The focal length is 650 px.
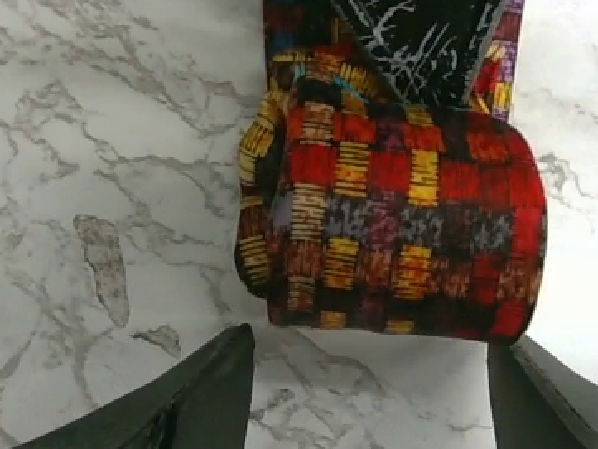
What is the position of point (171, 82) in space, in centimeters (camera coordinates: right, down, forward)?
(-2.7, -3.1, 14.7)

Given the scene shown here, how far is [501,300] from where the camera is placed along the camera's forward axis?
105 mm

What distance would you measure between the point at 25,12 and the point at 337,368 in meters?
0.10

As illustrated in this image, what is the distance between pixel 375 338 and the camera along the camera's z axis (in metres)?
0.15

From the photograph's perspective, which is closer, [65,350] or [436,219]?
[436,219]

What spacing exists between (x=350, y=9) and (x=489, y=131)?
0.03 m

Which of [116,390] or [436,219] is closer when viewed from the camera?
[436,219]

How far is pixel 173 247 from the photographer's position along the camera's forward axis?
15.3cm

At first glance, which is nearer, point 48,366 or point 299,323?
point 299,323

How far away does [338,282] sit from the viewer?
0.10m

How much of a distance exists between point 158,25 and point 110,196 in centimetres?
3.9

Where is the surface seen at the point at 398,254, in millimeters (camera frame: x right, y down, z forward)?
(16, 5, 103)

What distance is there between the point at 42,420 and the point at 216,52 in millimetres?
96

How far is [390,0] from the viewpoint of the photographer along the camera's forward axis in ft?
0.37

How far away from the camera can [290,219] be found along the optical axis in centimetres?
10.2

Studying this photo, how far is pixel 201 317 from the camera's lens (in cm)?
15.5

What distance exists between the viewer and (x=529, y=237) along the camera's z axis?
0.10 meters

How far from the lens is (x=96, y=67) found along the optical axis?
0.482 feet

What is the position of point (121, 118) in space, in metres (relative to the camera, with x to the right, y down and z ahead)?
(-0.038, -0.023, 0.148)

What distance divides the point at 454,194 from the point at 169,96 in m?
0.07

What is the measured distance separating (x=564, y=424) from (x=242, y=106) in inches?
3.74
